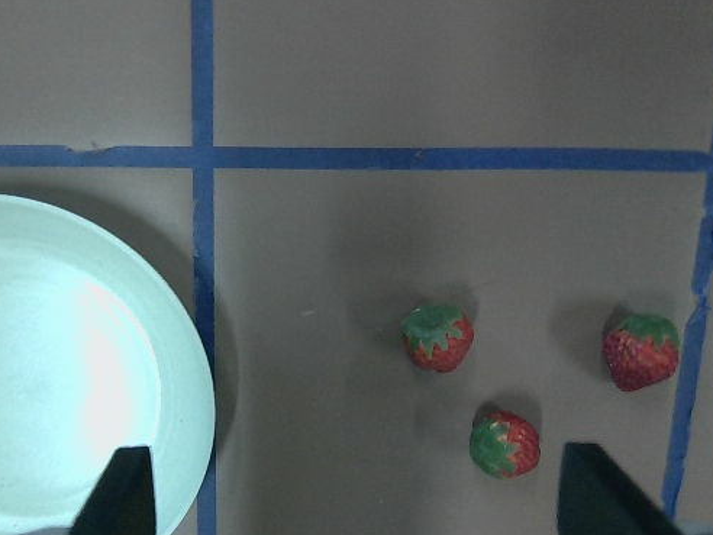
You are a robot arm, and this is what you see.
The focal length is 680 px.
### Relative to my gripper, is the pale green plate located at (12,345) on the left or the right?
left

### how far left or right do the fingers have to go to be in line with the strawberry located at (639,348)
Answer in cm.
right 13.4

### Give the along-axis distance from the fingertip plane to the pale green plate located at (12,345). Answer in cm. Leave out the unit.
15.9

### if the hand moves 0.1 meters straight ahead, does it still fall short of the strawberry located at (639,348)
Yes

